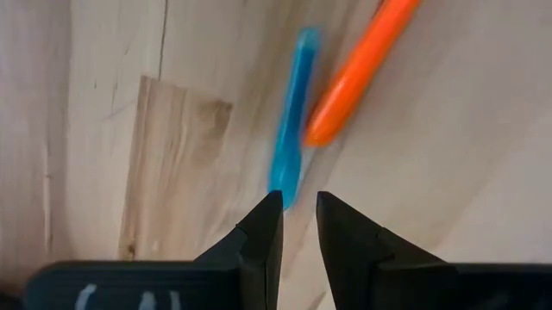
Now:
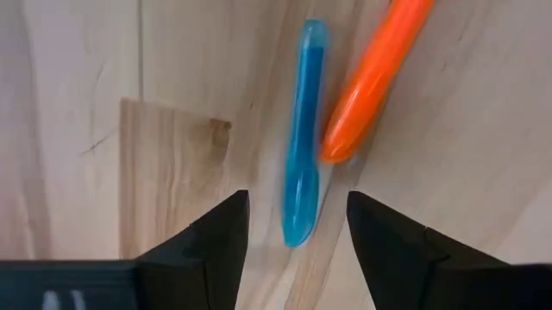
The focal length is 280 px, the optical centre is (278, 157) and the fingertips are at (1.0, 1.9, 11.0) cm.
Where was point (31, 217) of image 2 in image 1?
[50, 171]
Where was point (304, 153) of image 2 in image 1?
[290, 137]
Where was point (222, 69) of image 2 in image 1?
[230, 59]
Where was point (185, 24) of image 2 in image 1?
[204, 19]
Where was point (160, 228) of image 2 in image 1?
[162, 190]
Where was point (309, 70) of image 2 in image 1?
[300, 69]
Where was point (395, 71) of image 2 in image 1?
[371, 76]
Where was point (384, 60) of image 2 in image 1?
[362, 65]
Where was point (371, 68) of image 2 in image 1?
[351, 71]
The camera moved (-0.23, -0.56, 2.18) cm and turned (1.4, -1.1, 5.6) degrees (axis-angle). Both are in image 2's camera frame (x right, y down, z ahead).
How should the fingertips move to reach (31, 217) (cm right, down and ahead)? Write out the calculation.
Same point in image 1: (50, 171)
Lens distortion: small
Without the rotation = (50, 171) rotated by (-1.4, 1.1, -5.6) degrees = (61, 199)
Shift in x = 61 - 31 = 30 px
Pixels from centre = 61 - 278 = -217 px
Depth = (focal length · move right - pixels from centre · move ahead) / shift = (280 · (-0.23) - (-217) · 2.18) / 30 = (-64.4 - (-473.06)) / 30 = 408.66 / 30 = 13.6 cm
Right of the camera ≈ -12.2 cm
Down from the camera ≈ 2.9 cm
Offset = (right, down, depth) - fingertips = (-12.2, 2.9, 13.6) - (1.0, 1.9, 11.0) = (-13.2, 1.0, 2.6) cm
Between the fingers? no
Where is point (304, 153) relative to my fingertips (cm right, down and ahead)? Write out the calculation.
Same point in image 1: (290, 137)
Lens distortion: small, but the parallax is too slight for a reliable depth
Depth by eye ≈ 11.0 cm
Right of the camera = (x - centre x) · depth / focal length = (304 - 278) · 11.0 / 280 = 1.0 cm
Down from the camera = (y - centre y) · depth / focal length = (153 - 157) · 11.0 / 280 = -0.2 cm
Offset = (right, down, depth) - fingertips = (1.0, -0.2, 11.0) - (1.0, 1.9, 11.0) = (0.0, -2.1, 0.0) cm
Between the fingers? no
